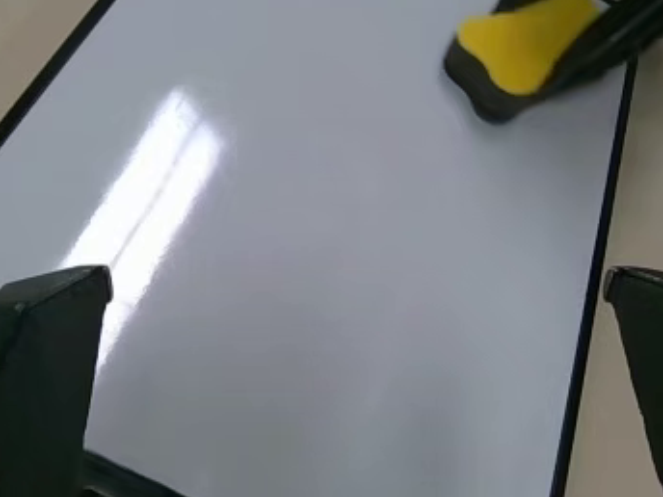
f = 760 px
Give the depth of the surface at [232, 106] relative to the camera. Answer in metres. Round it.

0.24 m.

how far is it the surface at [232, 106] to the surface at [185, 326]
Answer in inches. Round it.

3 in.

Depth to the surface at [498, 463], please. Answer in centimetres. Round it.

22 cm.

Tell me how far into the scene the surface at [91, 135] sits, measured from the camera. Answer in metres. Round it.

0.21 m.

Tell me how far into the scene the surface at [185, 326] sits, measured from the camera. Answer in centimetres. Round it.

20 cm.

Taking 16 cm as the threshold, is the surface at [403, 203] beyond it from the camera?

Yes.

